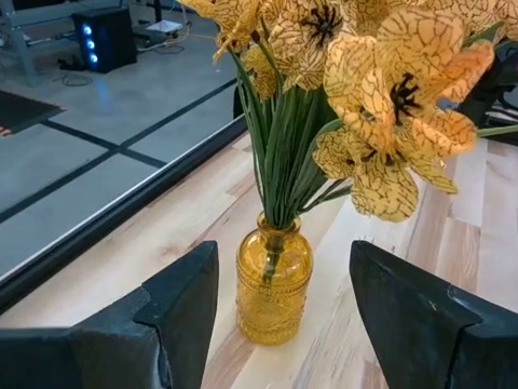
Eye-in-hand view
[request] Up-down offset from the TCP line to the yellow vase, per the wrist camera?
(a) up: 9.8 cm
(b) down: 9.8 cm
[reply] b
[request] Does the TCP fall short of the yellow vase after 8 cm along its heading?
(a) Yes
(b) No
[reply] a
